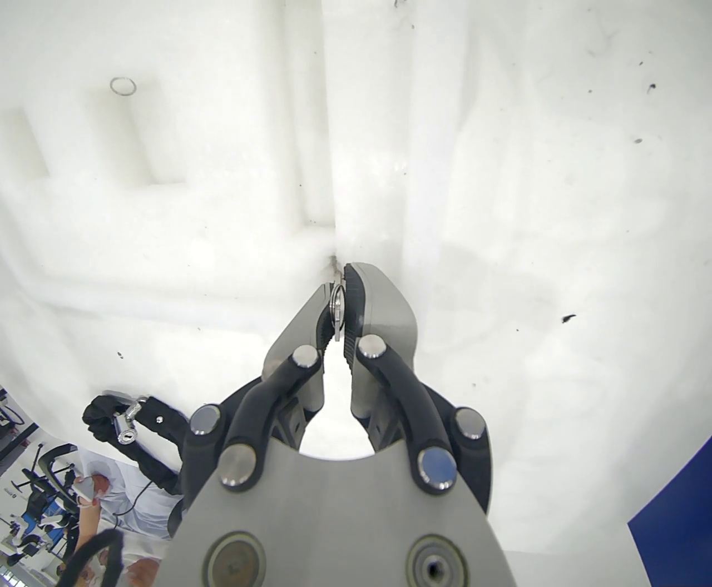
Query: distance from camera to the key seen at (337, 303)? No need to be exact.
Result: 11cm
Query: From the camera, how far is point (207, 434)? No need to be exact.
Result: 7cm
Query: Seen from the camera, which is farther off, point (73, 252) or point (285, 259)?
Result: point (73, 252)
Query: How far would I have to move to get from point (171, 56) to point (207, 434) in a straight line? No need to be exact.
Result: 15cm
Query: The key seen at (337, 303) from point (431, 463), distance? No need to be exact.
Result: 7cm
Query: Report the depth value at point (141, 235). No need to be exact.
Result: 15cm
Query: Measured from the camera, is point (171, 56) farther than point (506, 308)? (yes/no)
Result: no
